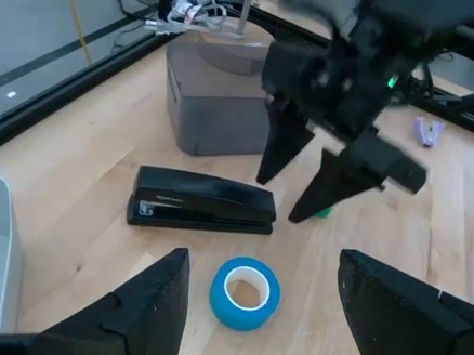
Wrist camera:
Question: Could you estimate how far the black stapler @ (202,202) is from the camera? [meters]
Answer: About 0.344 m.

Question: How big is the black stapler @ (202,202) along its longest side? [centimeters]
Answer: close to 14.4 cm

